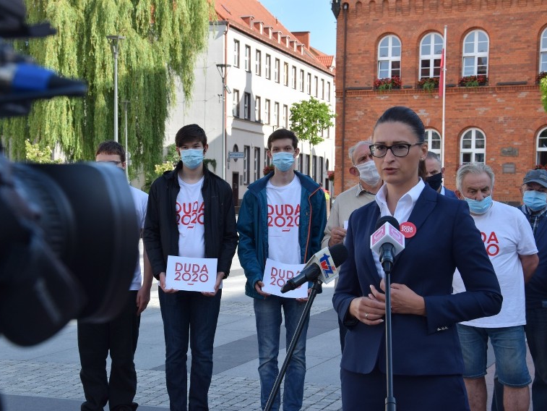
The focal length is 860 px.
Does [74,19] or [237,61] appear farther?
[237,61]

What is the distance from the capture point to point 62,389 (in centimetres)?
762

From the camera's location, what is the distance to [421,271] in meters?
3.58

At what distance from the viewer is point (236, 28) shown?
6516 cm

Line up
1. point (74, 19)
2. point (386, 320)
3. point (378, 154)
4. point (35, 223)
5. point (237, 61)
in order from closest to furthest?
point (35, 223) → point (386, 320) → point (378, 154) → point (74, 19) → point (237, 61)

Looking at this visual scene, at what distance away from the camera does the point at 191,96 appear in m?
32.7

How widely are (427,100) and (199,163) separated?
121 ft

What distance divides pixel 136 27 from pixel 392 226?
30.0m

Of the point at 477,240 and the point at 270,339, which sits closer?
the point at 477,240

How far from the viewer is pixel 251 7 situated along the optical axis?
78.4 m

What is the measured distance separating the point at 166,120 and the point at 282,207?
26.6 m

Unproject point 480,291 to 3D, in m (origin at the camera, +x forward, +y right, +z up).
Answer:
(3.59, 0.87, -0.36)

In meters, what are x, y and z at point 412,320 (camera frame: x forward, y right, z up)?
(3.52, 0.57, -0.47)

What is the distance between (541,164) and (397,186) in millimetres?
39200

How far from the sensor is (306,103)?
67790 millimetres

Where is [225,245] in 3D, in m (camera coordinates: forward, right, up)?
(6.85, -0.39, -0.32)

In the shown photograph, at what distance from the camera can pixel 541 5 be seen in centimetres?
4117

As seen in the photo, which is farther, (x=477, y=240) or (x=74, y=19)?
(x=74, y=19)

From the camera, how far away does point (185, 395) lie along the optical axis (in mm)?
6550

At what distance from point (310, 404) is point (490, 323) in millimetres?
1920

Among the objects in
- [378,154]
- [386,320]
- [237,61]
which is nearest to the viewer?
[386,320]

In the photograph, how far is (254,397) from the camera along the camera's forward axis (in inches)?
291

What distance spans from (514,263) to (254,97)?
63.0m
